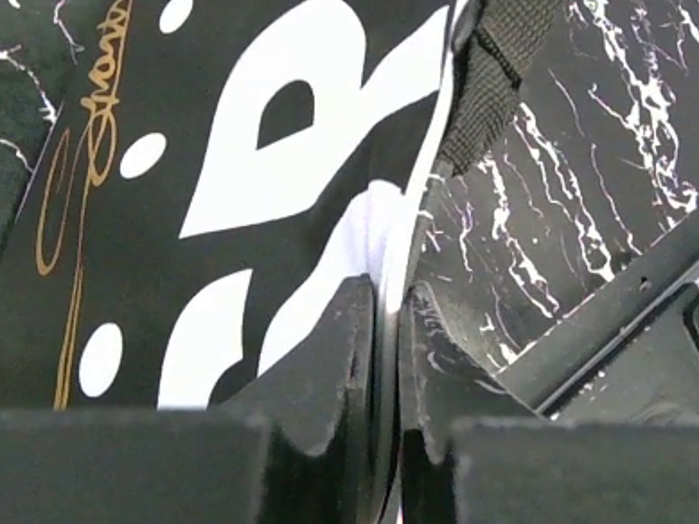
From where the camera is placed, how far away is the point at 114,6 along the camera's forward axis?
1.053 feet

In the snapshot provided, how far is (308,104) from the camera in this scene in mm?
178

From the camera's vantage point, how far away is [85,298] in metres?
0.24

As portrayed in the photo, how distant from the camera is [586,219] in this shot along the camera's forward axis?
1.555ft

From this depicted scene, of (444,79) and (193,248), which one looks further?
(193,248)

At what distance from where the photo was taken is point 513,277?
43.6 cm

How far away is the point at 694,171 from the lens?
53.7 centimetres

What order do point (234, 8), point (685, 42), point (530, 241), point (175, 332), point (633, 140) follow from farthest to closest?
point (685, 42) → point (633, 140) → point (530, 241) → point (234, 8) → point (175, 332)

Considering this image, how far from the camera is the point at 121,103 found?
268 mm

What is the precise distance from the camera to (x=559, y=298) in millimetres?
452

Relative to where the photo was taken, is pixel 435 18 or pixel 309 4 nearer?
pixel 435 18

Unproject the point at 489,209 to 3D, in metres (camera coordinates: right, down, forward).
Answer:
(0.089, -0.034, 0.436)

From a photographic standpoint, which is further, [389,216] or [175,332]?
[175,332]

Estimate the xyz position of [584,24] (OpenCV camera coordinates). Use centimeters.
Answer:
(17.7, -17.9, 50.4)

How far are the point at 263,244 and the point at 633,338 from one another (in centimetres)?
37.8

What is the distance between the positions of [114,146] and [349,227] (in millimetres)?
142

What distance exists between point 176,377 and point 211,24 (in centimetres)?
12.2

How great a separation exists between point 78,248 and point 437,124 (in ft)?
0.54

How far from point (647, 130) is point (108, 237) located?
42.7 cm

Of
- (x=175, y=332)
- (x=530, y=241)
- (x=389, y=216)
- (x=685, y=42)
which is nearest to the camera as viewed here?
(x=389, y=216)

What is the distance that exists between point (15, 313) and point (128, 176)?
8.3cm

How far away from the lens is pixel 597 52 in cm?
50.5

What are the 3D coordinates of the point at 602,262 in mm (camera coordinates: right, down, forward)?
(175, 1, 474)
